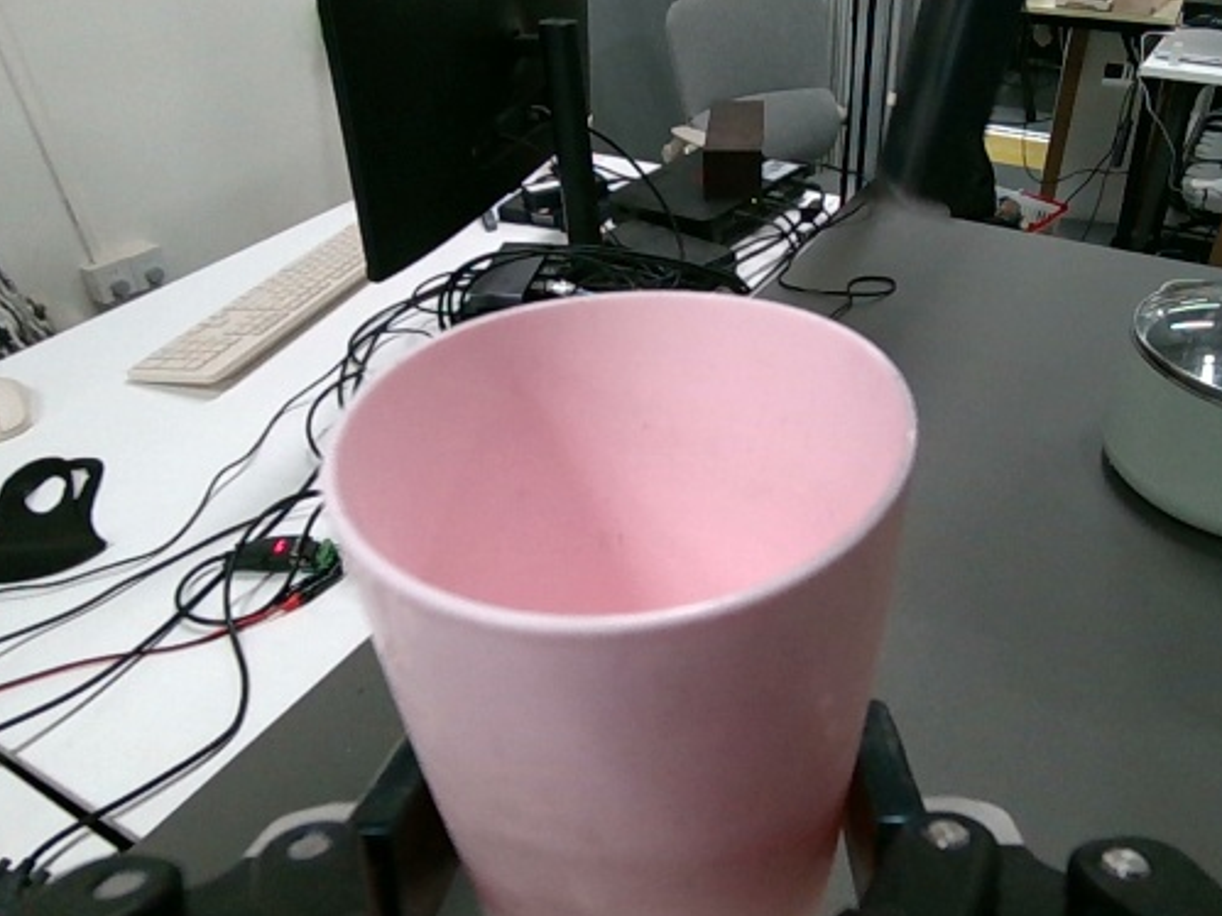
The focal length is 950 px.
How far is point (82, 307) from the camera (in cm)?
214.6
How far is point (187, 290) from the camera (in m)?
1.226
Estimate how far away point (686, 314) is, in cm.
14.5
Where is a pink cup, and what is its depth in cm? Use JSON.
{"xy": [615, 510], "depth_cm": 15.8}
